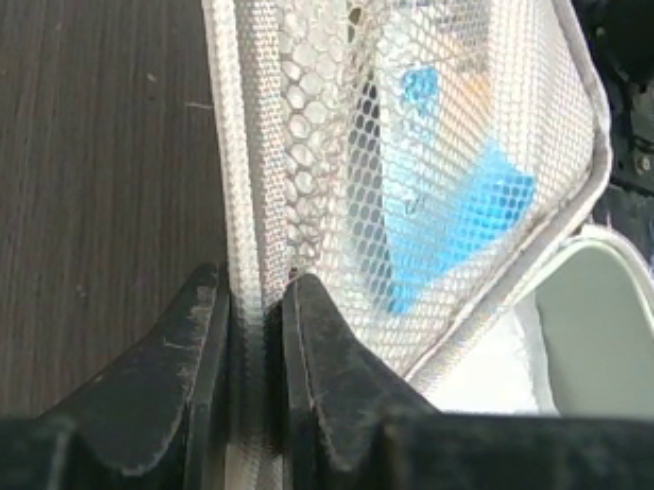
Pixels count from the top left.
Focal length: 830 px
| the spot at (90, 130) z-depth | 30.3 centimetres |
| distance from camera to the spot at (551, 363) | 39.4 centimetres |
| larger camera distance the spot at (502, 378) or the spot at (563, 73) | The spot at (502, 378) |
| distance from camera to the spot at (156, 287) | 30.6 centimetres |
